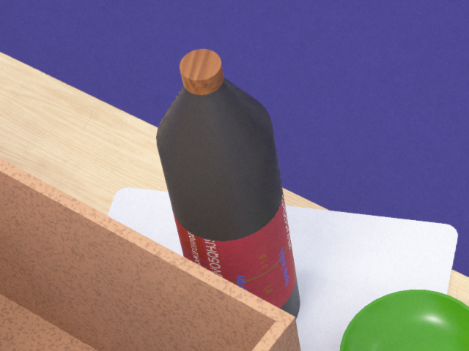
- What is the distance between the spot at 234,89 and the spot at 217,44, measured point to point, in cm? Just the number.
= 130
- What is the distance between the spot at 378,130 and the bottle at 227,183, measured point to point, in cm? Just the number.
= 117
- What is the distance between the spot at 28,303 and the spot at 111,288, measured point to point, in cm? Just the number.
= 16
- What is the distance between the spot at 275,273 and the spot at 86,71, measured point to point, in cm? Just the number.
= 122
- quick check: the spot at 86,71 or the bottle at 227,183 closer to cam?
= bottle at 227,183
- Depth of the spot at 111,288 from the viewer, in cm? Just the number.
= 140
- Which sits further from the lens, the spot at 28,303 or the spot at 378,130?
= spot at 378,130
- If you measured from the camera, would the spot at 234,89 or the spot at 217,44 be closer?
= spot at 234,89
